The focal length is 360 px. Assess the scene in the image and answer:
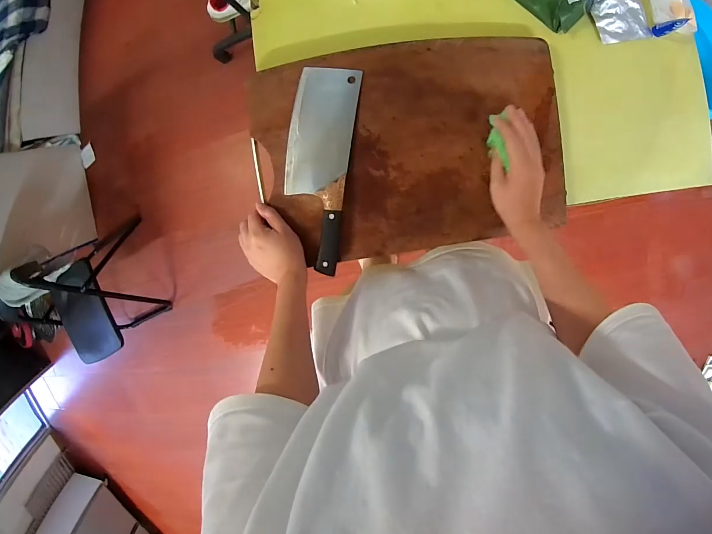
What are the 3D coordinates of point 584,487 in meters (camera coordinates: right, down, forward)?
(0.123, 0.129, 0.147)

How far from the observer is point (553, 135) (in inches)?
17.45

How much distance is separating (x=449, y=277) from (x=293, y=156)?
271mm

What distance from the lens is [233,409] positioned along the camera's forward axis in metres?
0.341

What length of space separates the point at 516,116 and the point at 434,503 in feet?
1.489

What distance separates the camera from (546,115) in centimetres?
43.4

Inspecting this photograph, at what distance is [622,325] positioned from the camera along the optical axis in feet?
0.919

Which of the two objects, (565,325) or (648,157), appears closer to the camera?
(565,325)

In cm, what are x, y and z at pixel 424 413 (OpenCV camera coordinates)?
(4.8, 11.1, 25.3)

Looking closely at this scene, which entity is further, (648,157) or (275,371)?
(648,157)

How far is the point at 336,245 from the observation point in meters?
0.500

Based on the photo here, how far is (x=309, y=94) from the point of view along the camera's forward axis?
1.506 feet

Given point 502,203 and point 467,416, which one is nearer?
point 467,416

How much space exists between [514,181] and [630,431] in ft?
1.093

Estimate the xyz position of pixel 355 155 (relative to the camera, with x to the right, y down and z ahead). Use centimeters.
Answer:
(-0.5, -15.2, 48.1)

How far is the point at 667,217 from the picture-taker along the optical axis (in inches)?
45.39

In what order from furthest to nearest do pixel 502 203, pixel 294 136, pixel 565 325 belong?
1. pixel 294 136
2. pixel 502 203
3. pixel 565 325

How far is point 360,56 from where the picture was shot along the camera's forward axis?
0.438 meters

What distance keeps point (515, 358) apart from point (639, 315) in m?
0.150

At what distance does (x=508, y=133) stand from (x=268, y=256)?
1.183 feet

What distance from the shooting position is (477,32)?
16.33 inches

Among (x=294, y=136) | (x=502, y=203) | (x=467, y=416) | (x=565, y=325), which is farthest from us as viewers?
(x=294, y=136)

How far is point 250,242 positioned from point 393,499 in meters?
0.392
